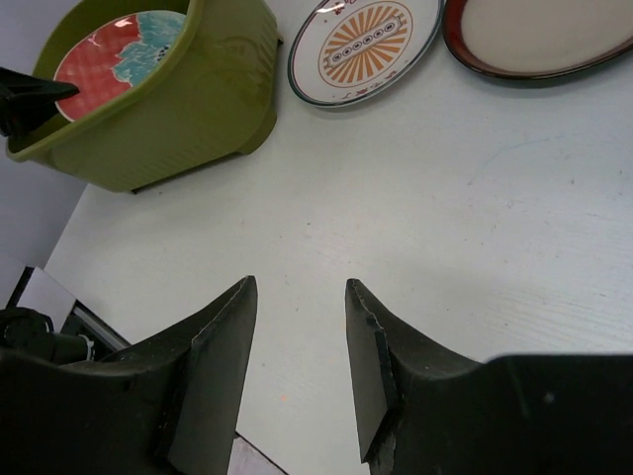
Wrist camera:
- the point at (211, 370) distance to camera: 3.4in.
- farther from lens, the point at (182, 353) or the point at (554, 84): The point at (554, 84).
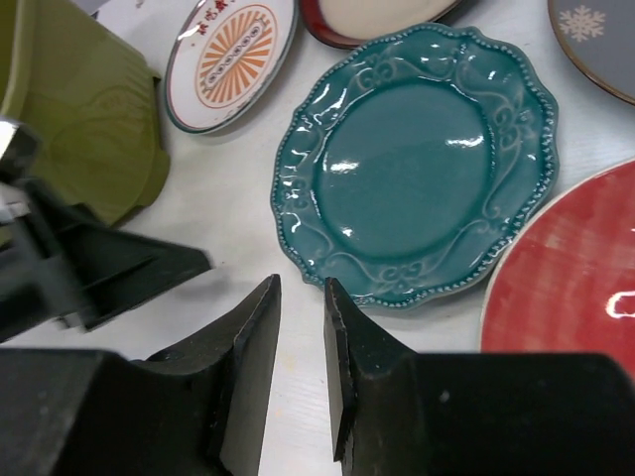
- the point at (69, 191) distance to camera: 15.3in.
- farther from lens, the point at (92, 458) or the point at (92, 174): The point at (92, 174).
